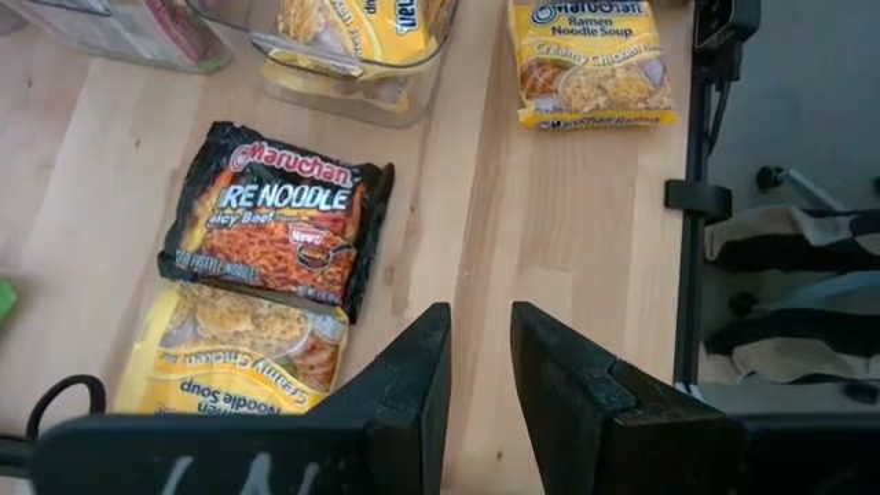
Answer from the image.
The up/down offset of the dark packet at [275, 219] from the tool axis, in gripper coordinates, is 31 mm down.
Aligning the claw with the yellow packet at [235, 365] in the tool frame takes 151 mm left and 118 mm down.
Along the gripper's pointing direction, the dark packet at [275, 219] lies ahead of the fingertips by 209 mm.
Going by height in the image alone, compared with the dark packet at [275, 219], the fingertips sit lower.
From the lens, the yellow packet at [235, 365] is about 299 mm away.
